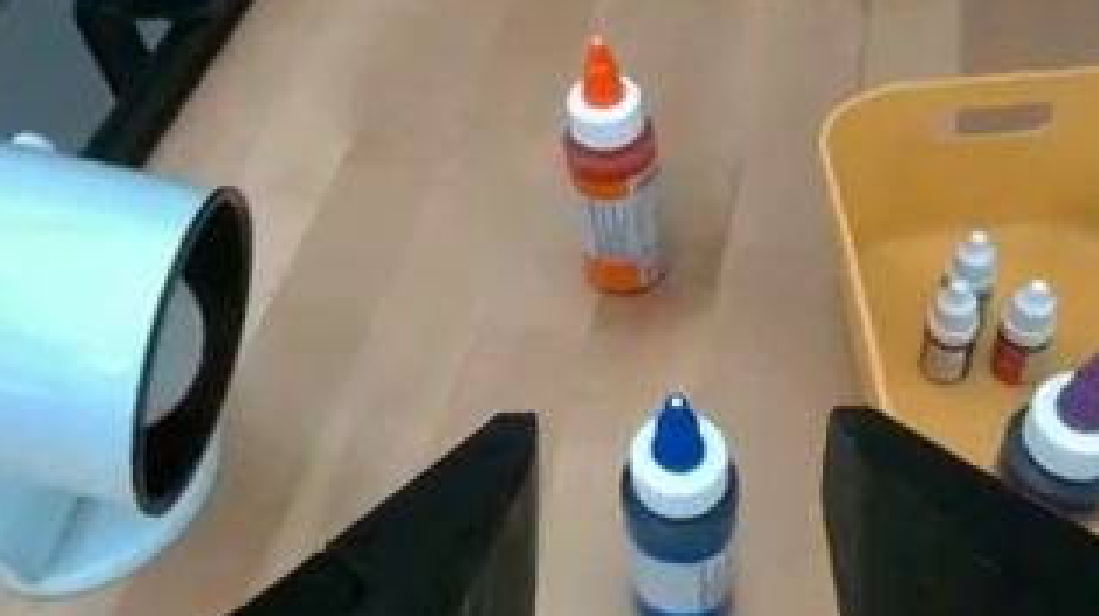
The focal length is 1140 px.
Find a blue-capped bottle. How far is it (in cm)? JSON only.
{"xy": [677, 481], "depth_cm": 31.3}
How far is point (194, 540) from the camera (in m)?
0.420
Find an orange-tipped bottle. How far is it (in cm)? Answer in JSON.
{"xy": [607, 120], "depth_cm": 41.3}
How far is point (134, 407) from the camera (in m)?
0.316
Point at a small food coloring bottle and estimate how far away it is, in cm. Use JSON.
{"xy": [1027, 323], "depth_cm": 40.4}
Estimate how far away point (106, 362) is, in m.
0.314
